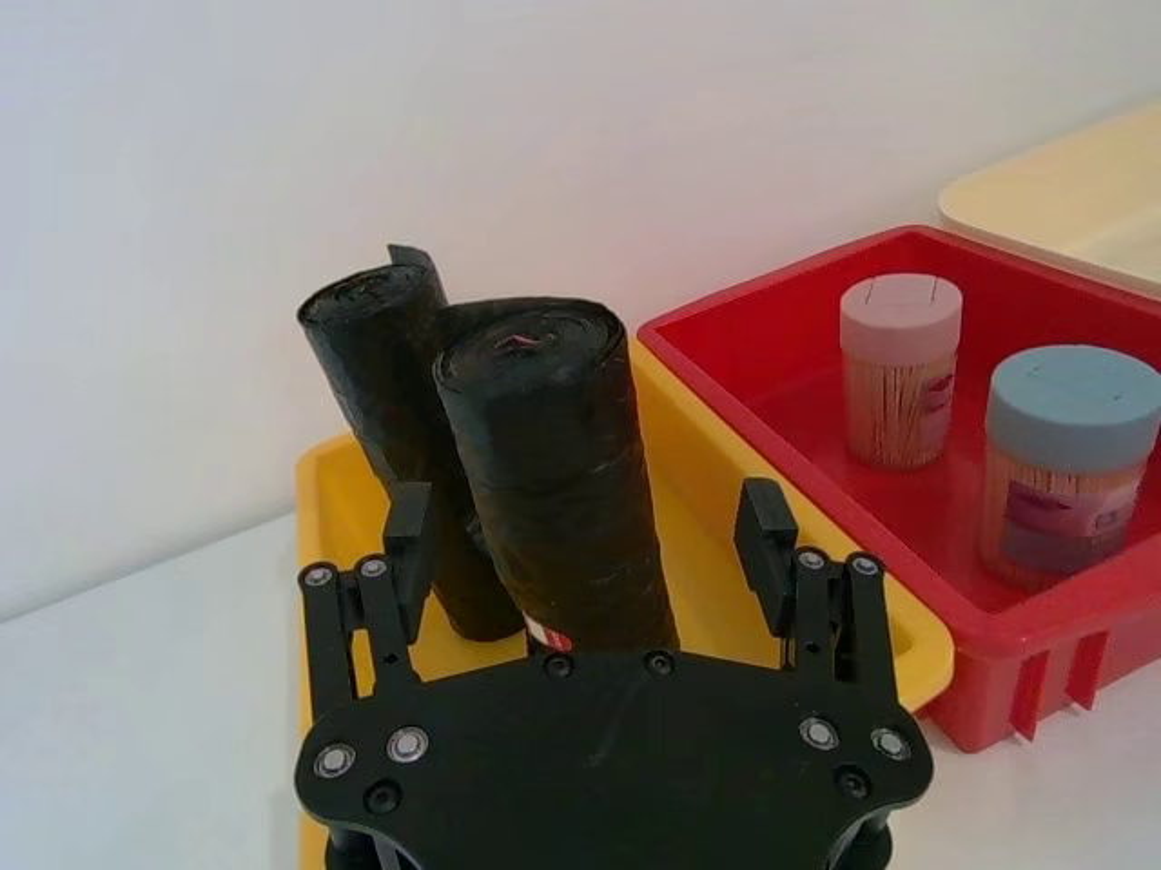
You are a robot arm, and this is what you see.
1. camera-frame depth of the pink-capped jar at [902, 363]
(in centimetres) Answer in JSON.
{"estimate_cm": 28.7}
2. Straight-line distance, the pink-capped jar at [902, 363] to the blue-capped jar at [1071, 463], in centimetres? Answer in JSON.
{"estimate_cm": 8.0}
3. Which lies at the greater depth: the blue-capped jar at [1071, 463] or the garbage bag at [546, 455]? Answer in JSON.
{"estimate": "blue-capped jar"}
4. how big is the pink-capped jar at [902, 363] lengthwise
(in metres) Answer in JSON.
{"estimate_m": 0.085}
